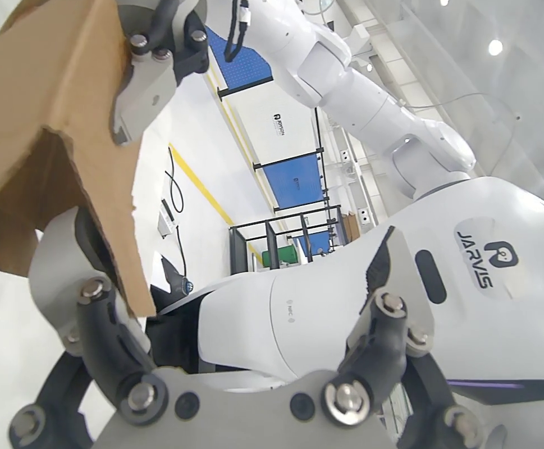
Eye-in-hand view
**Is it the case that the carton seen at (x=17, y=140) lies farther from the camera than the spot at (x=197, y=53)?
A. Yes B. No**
B

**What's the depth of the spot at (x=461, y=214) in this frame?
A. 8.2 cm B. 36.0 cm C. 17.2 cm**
B

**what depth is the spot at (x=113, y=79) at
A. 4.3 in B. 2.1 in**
A

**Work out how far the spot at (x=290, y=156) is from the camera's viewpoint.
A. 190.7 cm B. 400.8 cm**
B

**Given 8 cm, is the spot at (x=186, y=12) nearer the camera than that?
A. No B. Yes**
A

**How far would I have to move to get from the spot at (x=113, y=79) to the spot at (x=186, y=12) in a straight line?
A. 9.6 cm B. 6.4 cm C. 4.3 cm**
B

